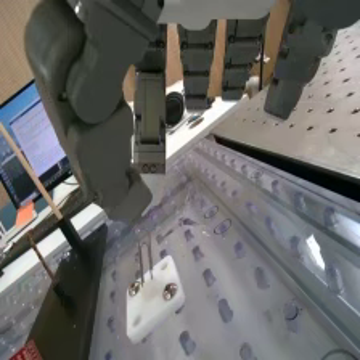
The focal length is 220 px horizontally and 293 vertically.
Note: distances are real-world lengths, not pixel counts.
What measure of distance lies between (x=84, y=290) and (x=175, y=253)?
9.5 cm

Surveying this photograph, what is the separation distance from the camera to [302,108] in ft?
0.833

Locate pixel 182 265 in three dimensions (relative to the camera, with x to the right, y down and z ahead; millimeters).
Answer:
(0, 50, 168)

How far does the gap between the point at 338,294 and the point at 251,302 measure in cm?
3.9

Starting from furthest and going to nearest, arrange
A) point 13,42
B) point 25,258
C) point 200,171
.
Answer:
point 13,42
point 25,258
point 200,171

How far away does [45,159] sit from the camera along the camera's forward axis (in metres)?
0.936

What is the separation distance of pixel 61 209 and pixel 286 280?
0.953m

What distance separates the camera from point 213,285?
0.138 m

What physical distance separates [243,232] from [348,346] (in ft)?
0.260

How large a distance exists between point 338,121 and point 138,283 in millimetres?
200

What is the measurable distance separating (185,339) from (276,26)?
336.8 cm

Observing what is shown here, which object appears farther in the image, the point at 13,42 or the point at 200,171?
the point at 13,42

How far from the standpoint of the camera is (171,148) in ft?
2.362

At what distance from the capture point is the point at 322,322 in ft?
0.306

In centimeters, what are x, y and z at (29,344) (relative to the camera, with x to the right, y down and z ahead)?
(-10.2, 8.3, 14.5)

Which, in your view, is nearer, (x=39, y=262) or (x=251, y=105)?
(x=251, y=105)

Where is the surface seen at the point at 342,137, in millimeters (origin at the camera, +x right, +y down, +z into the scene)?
(129, -25, 175)

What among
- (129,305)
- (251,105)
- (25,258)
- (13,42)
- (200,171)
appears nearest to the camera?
(129,305)

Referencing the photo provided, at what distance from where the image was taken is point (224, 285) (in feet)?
0.438

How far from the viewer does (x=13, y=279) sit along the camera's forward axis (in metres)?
0.627

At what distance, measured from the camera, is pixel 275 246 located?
0.134m

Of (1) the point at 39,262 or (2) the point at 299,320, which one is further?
(1) the point at 39,262

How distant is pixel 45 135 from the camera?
92.4 centimetres
